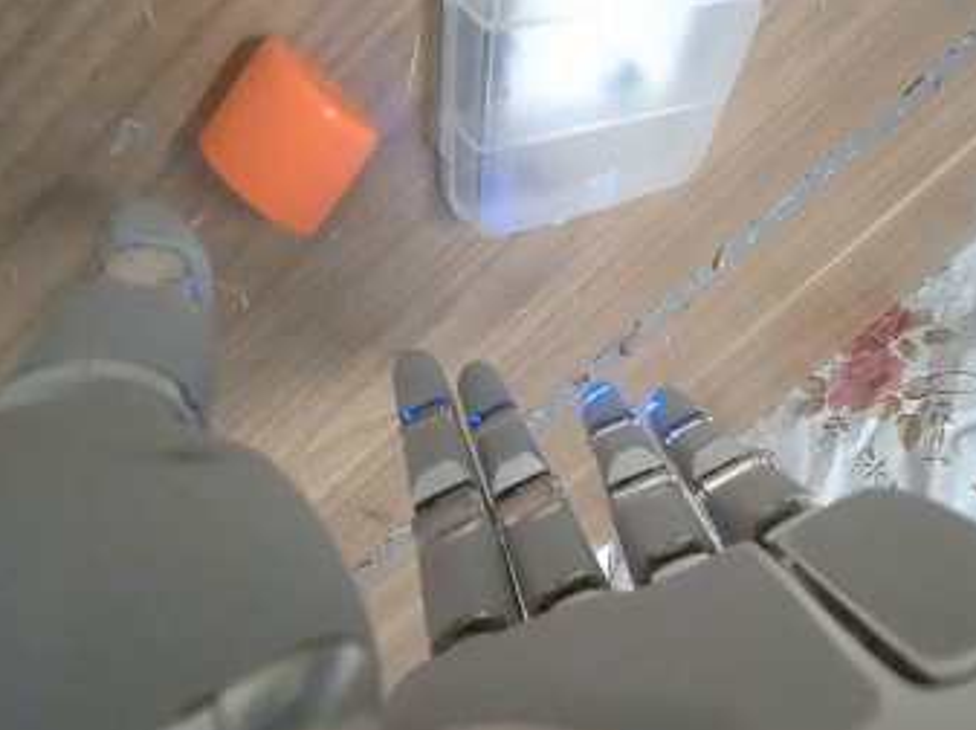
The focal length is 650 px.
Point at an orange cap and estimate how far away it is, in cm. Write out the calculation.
Pixel: (288, 140)
Edge pixels: (244, 196), (331, 80)
Span in the image = sqrt((331 - 244)^2 + (196 - 80)^2) = 145 px
Physical span: about 2.7 cm
Depth = focal length * physical span / span in the image = 650 * 2.7 / 145 = 12.1 cm
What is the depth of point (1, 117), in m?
0.118
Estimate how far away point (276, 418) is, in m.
0.215
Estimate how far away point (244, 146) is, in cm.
12.5
